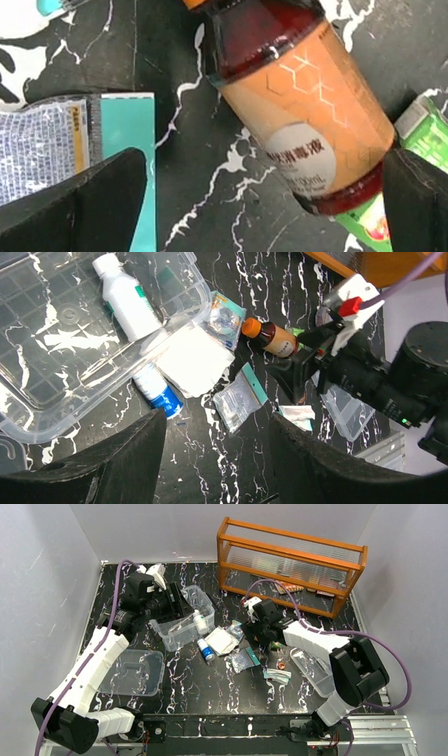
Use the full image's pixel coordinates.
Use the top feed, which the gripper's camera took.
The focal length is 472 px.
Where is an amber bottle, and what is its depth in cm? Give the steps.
Pixel: (288, 99)
Endpoints: (231, 106), (333, 30)
Apparent size = sqrt((333 - 231)^2 + (106 - 30)^2) = 127 px
Real size: about 4.1 cm
Distance = focal length * real size / apparent size = 472 * 4.1 / 127 = 15.2 cm
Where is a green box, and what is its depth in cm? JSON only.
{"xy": [438, 140], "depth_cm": 17.8}
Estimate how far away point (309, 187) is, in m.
0.156
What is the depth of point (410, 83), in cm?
19.3
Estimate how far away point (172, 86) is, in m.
0.181
